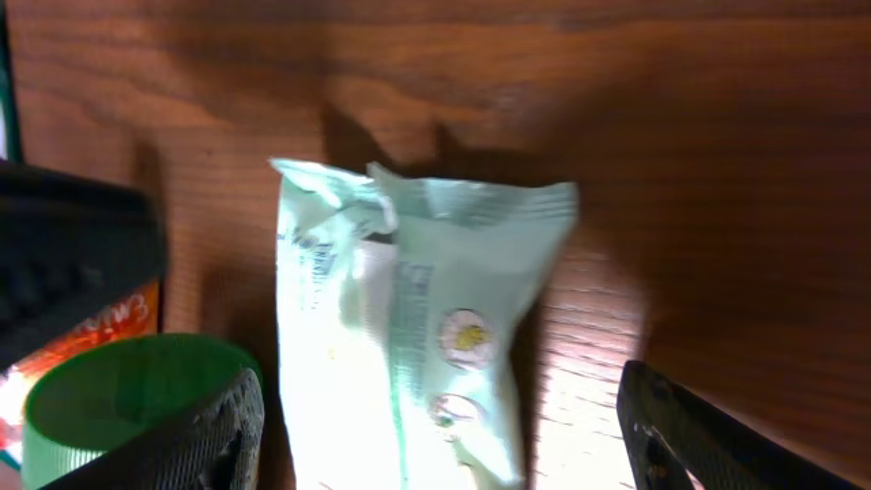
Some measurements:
If the wrist camera rolled 180 degrees about its lens axis, on which side of the green packet near column 418, row 256 would the green-lidded jar near column 106, row 395 appear, left or right?
Answer: right
Is the green-lidded jar near column 106, row 395's pixel column index in the image higher than the green packet near column 418, row 256's?
Answer: no
